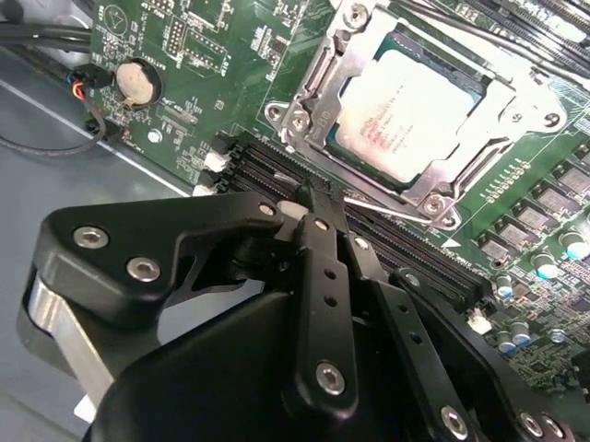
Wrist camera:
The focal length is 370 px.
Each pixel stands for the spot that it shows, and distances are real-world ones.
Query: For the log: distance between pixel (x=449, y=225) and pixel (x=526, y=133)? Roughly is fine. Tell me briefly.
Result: 5 cm
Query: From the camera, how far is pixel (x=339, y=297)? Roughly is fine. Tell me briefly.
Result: 8 cm or so.
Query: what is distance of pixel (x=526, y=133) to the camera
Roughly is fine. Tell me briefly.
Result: Close to 14 cm.
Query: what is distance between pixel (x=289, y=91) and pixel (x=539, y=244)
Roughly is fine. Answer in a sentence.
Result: It's about 13 cm.
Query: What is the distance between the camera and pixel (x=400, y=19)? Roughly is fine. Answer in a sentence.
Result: The depth is 13 cm.
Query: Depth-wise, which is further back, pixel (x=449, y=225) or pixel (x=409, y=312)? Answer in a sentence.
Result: Pixel (x=449, y=225) is the farther one.
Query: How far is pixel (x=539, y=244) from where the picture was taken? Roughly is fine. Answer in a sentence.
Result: It's 16 cm away.
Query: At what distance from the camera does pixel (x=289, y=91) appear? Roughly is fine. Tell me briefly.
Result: 16 cm.
